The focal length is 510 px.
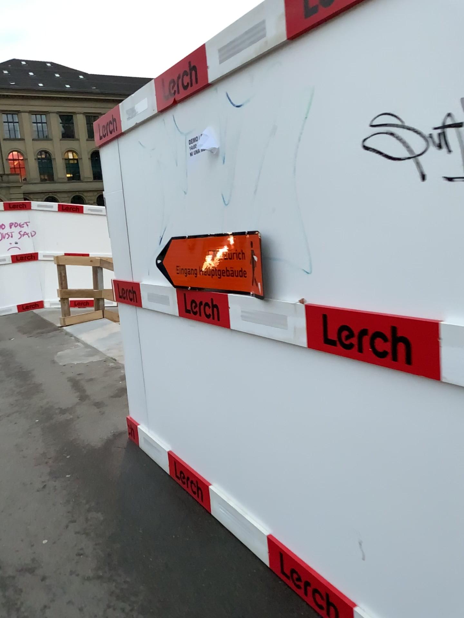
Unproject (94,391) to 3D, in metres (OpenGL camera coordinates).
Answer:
(-1.21, -0.79, -4.54)

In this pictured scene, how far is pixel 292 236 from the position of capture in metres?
1.71

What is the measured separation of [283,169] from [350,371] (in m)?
0.69

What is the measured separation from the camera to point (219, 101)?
6.41 ft

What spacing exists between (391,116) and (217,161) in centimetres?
90

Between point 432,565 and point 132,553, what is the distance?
1361mm

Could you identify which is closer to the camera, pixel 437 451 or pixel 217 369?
pixel 437 451

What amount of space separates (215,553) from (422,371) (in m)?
1.42

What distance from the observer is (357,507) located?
1.61 m

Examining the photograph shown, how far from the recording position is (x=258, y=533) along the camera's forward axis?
216cm

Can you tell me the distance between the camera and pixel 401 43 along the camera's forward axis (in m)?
1.22

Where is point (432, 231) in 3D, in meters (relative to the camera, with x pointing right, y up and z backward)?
(0.48, 0.17, -1.23)

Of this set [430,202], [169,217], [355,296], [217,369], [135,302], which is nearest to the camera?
[430,202]

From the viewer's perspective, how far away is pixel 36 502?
9.12 ft

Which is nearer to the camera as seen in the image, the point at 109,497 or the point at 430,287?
the point at 430,287

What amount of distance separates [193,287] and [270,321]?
0.58m

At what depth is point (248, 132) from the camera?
5.97 ft

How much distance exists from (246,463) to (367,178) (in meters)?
1.36

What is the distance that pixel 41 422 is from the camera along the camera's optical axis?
3.92 meters

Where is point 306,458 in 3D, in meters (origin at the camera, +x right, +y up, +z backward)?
(0.27, -0.55, -1.81)

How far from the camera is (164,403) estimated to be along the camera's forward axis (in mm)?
2965

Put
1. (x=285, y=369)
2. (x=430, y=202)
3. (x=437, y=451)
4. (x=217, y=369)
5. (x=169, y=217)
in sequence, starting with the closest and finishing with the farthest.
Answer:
(x=430, y=202)
(x=437, y=451)
(x=285, y=369)
(x=217, y=369)
(x=169, y=217)
